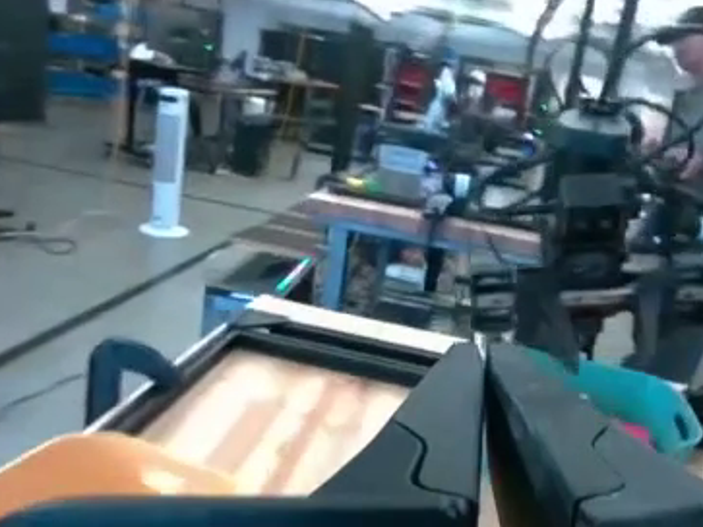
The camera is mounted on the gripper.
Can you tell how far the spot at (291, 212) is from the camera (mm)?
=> Its depth is about 4595 millimetres.
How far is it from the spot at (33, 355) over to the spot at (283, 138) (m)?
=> Best guess: 3.071 metres.
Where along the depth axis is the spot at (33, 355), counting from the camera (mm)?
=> The spot at (33, 355) sits about 2422 millimetres away.
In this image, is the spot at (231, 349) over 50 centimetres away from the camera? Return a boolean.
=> true
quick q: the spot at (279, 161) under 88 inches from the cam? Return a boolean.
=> false
